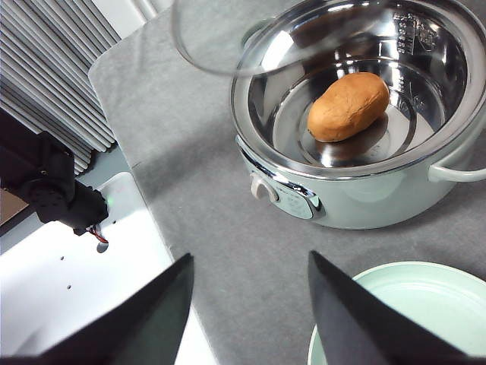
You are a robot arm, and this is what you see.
Input: If you covered the right half of this photo with your hand, would most of the potato near column 355, row 100 still be visible?
Output: No.
Input: Suppose a calibration error shifted a marker from the lid near column 215, row 32 to the potato near column 355, row 100. In which direction is the shift, right or left?
Output: Right.
Input: Turn the image upside down: which of the potato near column 355, row 100 or the lid near column 215, row 32 would now appear higher?
Output: The potato.
Input: Which image half, right or left, should the arm drop a lid in so it is on the other side from the part of the plate near column 441, row 296?
Output: Left.
